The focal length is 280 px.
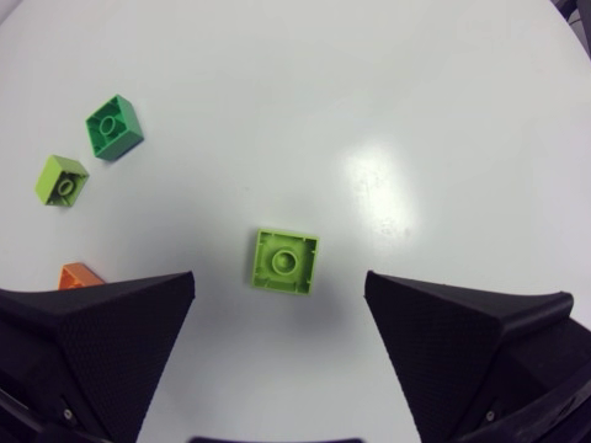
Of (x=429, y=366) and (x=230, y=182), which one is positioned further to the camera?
(x=230, y=182)

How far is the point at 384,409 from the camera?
0.167 metres

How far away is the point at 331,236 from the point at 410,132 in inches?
3.32

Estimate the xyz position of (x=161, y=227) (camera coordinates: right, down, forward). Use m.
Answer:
(-0.086, 0.004, 0.166)

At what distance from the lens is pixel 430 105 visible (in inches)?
6.38

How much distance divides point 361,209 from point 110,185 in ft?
0.562

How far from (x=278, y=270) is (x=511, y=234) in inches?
6.75

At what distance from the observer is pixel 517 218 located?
0.163 metres

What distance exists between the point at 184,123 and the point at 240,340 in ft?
0.478

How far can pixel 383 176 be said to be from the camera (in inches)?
6.46

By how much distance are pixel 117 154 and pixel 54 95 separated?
0.392 feet

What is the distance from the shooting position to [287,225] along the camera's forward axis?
166mm

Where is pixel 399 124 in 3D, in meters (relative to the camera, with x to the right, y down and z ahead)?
(0.067, -0.061, 0.163)

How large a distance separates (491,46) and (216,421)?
37.9cm

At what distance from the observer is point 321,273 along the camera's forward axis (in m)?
0.166

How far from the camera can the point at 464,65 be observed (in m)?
0.160

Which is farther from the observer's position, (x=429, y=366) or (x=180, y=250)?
(x=180, y=250)

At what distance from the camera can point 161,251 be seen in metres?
0.167

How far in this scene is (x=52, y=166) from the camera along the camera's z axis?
0.136 meters

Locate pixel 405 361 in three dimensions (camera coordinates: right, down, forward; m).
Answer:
(0.034, 0.044, 0.074)

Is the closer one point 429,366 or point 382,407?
point 429,366
